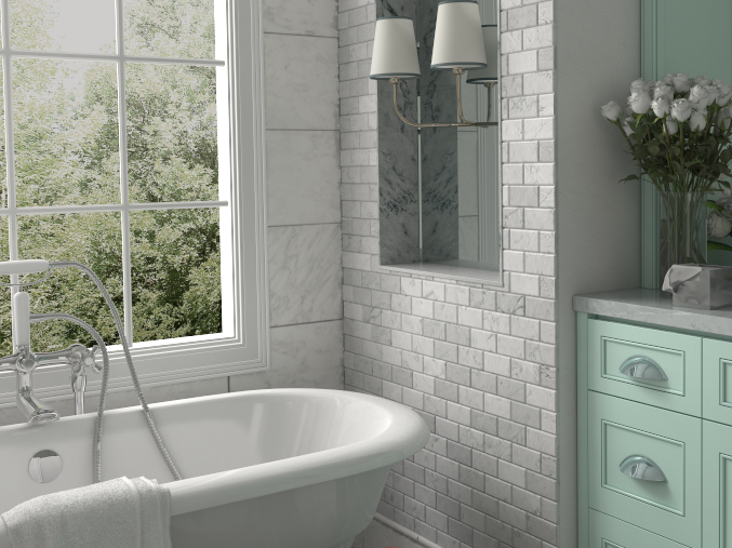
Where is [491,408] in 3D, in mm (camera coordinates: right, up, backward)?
(402, -427, -3097)

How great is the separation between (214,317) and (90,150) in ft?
6.35

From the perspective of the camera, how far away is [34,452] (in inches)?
116

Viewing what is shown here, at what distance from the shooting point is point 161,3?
8529 millimetres

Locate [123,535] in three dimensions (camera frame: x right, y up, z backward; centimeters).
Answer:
(-55, -60, -223)

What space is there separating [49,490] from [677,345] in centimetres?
190

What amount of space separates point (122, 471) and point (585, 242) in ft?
5.30

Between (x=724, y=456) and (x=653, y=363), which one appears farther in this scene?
(x=653, y=363)

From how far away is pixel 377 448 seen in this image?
106 inches

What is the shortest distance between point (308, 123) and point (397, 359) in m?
0.97

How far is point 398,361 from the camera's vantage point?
3533mm

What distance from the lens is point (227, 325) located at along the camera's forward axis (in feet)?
12.0

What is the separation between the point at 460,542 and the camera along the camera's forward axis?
330 centimetres

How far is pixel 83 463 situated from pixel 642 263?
1.85 m

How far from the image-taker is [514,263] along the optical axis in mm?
2949

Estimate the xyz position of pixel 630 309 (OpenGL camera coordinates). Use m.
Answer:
(0.73, -0.10, -2.66)

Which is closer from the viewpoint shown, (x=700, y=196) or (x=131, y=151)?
(x=700, y=196)

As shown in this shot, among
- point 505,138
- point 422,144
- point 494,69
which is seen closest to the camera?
point 505,138

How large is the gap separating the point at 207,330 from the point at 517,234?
21.2 feet

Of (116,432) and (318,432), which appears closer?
(116,432)

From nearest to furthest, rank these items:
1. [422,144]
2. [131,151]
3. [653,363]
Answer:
1. [653,363]
2. [422,144]
3. [131,151]

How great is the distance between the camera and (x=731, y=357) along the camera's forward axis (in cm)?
240

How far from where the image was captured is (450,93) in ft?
11.3
